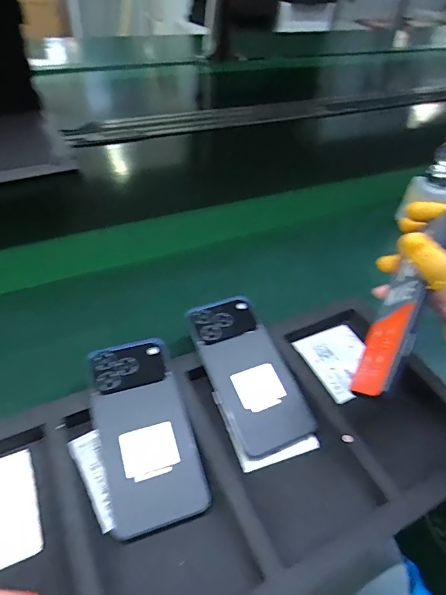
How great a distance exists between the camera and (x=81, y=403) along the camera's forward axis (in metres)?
0.361

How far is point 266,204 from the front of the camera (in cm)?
65.1

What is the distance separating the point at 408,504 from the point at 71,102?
105.71 inches

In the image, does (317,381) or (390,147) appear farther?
(390,147)

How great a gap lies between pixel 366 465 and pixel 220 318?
19.1 cm

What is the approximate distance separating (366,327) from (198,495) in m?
0.261

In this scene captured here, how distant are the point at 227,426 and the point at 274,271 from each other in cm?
25.4

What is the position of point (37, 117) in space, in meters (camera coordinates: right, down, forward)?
(-0.350, -0.339, 0.761)

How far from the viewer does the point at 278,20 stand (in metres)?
2.064

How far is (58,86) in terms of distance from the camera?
230.6 cm

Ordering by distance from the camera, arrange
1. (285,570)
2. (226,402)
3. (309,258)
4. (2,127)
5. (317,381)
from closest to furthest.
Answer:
1. (285,570)
2. (226,402)
3. (317,381)
4. (309,258)
5. (2,127)

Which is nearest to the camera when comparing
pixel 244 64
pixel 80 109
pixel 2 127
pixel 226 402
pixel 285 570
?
pixel 285 570

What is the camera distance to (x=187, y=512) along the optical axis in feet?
1.036

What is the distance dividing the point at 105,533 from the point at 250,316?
0.235m

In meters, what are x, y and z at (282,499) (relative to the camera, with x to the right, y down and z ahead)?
(0.050, 0.168, 0.337)

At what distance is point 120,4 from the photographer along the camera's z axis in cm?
208.7

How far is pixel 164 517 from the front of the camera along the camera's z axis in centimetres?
31.1

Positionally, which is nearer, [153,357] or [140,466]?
[140,466]

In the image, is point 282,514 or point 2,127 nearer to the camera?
point 282,514

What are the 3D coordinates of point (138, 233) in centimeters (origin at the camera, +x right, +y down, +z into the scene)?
(-12.5, -9.6, 60.1)

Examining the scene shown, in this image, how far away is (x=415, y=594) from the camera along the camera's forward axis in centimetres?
47.5

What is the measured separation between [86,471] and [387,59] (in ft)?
5.768

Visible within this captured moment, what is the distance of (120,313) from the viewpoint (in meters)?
0.484
